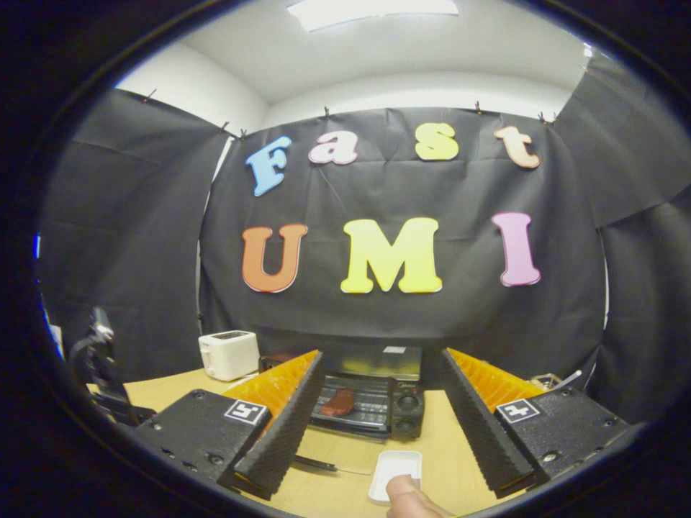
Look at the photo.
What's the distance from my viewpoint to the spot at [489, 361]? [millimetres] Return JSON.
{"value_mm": 602}
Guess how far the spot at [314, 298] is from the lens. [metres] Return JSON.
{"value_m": 0.814}
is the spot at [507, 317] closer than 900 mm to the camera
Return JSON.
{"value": true}
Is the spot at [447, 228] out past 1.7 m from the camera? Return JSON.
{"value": false}
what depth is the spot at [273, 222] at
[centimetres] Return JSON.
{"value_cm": 92.7}
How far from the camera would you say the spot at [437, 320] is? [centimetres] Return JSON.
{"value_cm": 68.8}
